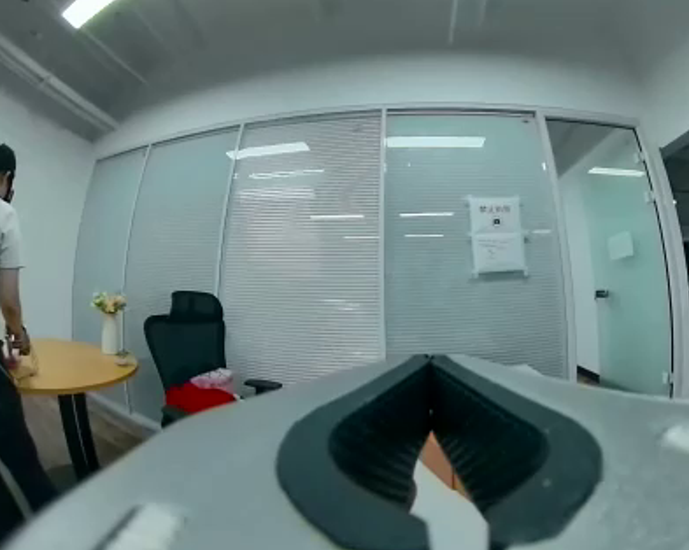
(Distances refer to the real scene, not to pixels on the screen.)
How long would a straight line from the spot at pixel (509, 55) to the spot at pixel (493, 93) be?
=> It comes to 442 mm.
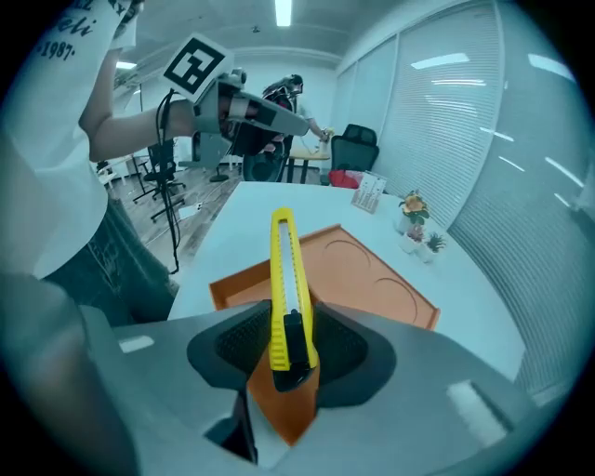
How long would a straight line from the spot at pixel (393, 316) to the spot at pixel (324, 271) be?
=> It comes to 115 mm.
